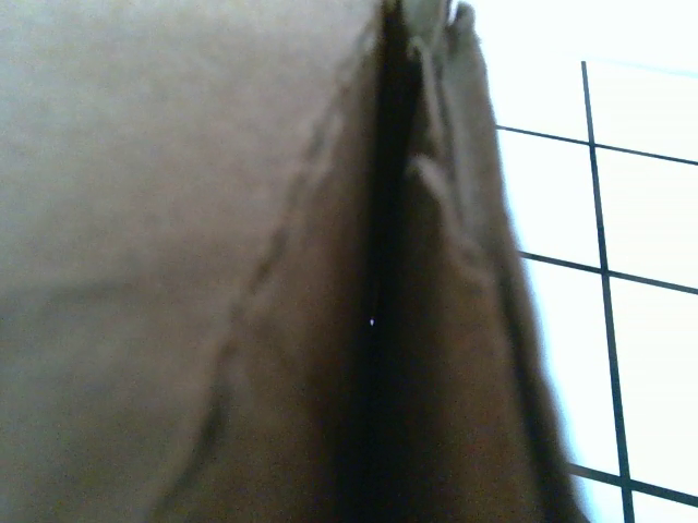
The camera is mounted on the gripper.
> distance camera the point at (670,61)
33.0 cm
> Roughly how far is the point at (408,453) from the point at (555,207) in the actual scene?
21.2 cm
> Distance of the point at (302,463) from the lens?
7.1 cm
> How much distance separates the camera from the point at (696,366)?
19.2 cm
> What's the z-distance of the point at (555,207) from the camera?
24.2 cm
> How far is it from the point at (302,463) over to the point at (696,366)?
20.4 cm
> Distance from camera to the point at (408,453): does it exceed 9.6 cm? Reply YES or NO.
NO
